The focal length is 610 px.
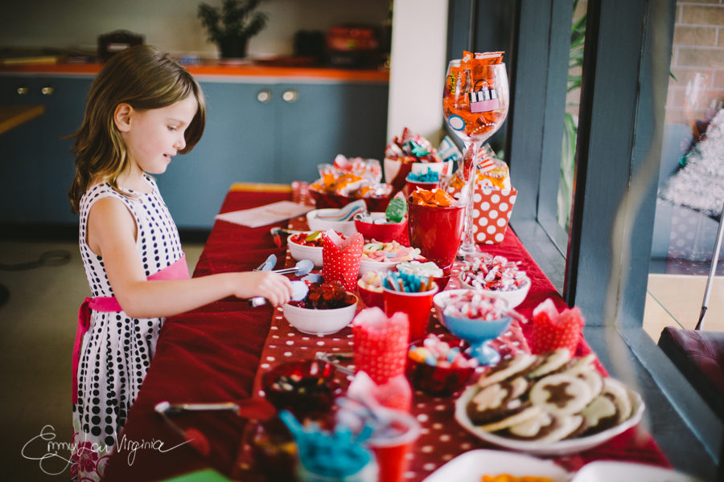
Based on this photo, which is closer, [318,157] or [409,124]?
[409,124]

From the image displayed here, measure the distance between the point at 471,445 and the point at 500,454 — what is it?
0.06 m

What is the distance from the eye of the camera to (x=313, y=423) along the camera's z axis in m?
0.59

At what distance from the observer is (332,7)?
4.32 meters

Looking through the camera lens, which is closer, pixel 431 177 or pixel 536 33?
pixel 431 177

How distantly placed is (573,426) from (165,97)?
97 cm

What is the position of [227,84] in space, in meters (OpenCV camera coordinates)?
(-0.80, -0.93, 3.64)

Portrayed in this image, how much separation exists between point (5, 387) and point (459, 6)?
238cm

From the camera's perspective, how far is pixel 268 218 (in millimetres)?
1802

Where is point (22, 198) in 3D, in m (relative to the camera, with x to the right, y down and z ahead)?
(-2.08, -0.26, 3.76)

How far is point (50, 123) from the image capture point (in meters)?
3.65

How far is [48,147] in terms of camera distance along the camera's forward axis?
3.69 m

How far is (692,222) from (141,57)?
1.17 metres

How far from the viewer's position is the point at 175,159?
3.71 m

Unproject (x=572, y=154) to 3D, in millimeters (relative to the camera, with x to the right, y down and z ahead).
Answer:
(793, -326, 2311)

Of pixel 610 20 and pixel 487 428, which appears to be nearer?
pixel 487 428

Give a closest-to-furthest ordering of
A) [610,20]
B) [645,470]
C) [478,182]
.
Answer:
[645,470]
[610,20]
[478,182]

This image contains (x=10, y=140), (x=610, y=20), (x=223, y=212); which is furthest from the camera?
(x=10, y=140)

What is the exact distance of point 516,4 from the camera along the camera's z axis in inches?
82.1

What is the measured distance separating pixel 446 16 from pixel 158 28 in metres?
2.35

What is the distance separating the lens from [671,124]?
3.78ft

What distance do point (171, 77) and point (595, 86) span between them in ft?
2.66

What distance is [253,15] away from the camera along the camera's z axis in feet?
13.9
